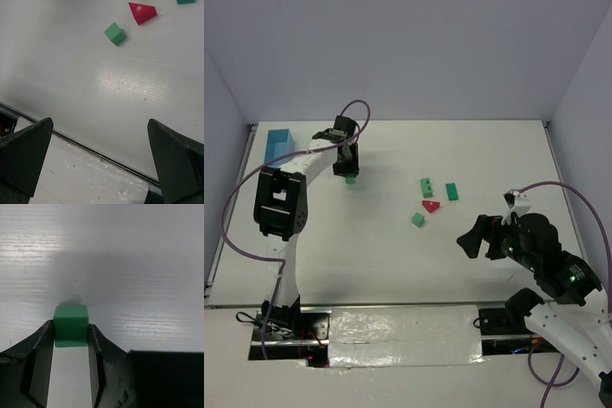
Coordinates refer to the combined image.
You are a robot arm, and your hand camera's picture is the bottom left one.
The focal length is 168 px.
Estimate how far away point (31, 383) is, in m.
0.069
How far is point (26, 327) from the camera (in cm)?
18.2
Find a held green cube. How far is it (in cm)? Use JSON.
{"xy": [71, 325], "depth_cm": 14.2}
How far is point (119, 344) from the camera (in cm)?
19.2
